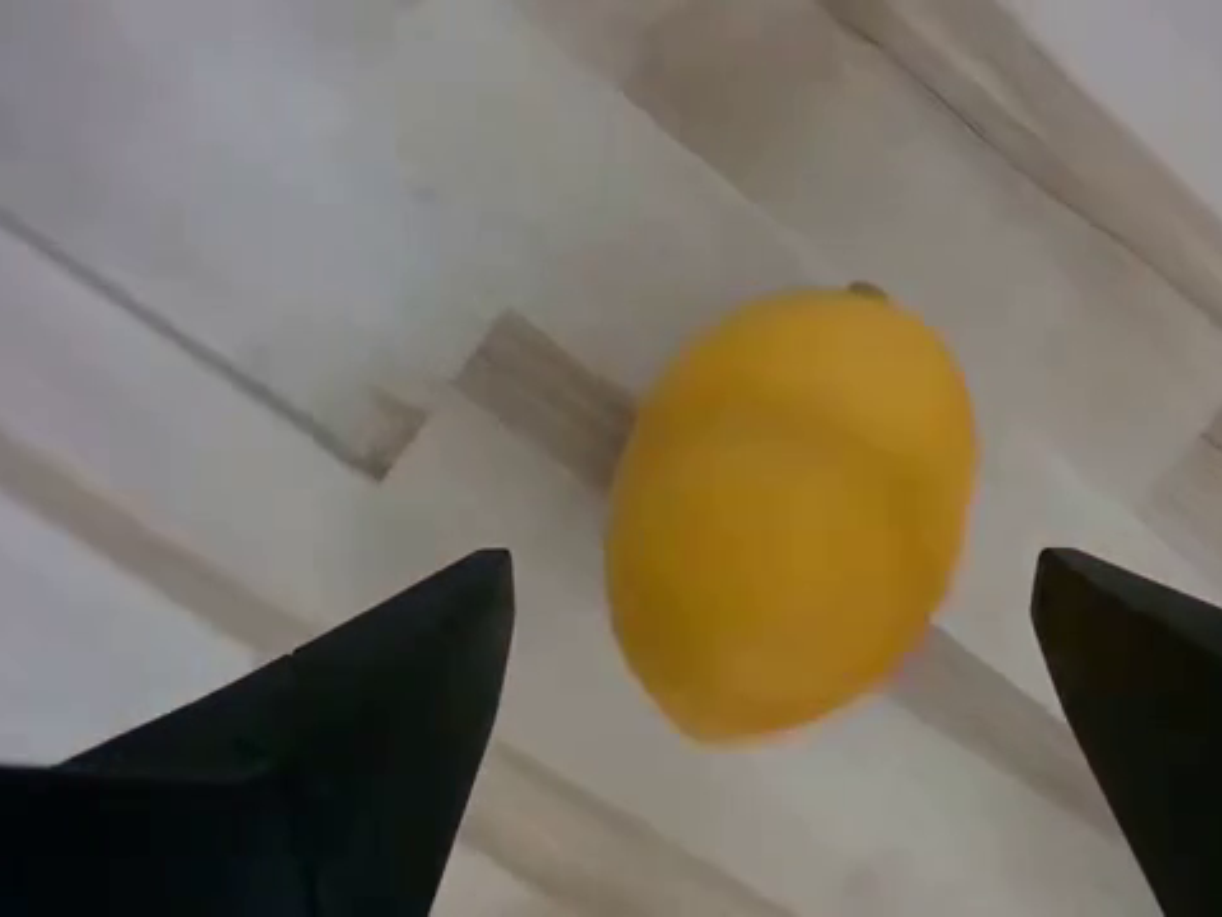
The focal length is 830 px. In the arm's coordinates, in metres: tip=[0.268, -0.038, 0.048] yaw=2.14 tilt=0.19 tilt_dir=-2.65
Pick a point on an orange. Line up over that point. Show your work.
Orange: at (785, 508)
Spot straight below the gripper: (790, 577)
Gap right in the image ≈ -0.001 m
Gap up in the image ≈ 0.009 m
Image right, in the arm's axes = (cos(yaw), sin(yaw)) = (cos(2.14), sin(2.14)) = (-0.539, 0.842)
Image up, in the arm's axes = (-sin(yaw), cos(yaw)) = (-0.842, -0.539)
Move = gap right × image right + gap up × image up = -0.001 × (-0.539, 0.842) + 0.009 × (-0.842, -0.539) = (-0.007, -0.006) m
New position = tip + move = (0.268, -0.038) + (-0.007, -0.006) = (0.261, -0.044) m
Length of the move = √((-0.007)² + (-0.006)²) = 0.009 m
Lined up before moving (within 0.02 m)? 0.009 < 0.02, so yes
